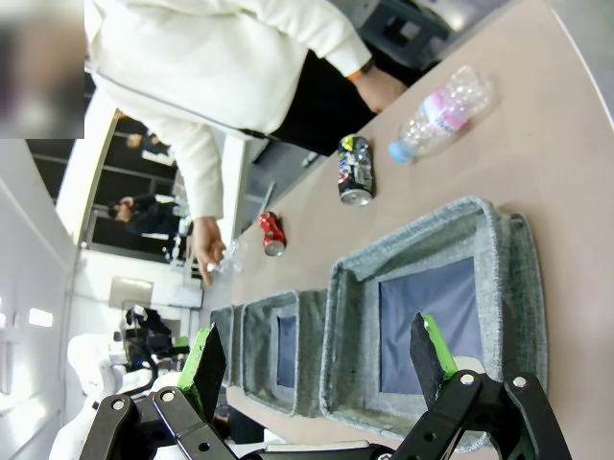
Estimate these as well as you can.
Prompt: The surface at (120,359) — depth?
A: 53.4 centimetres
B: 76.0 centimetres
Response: B

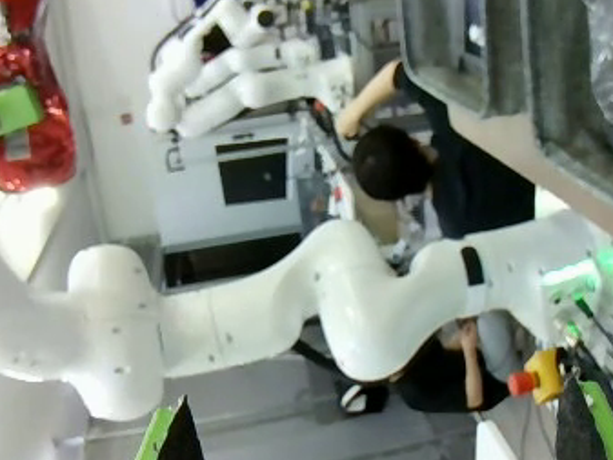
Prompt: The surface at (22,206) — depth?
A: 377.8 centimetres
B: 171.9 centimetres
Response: A

